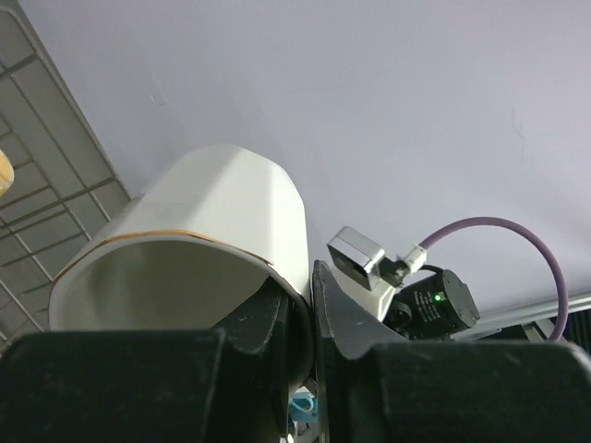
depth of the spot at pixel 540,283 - 751 mm
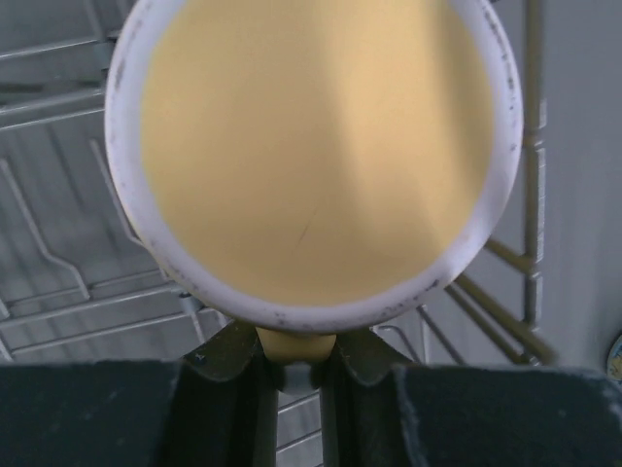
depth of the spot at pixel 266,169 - 67 mm
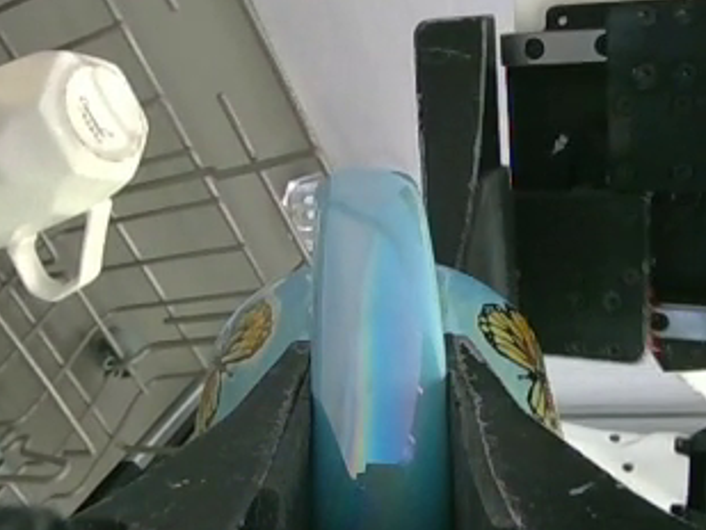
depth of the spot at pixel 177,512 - 78 mm
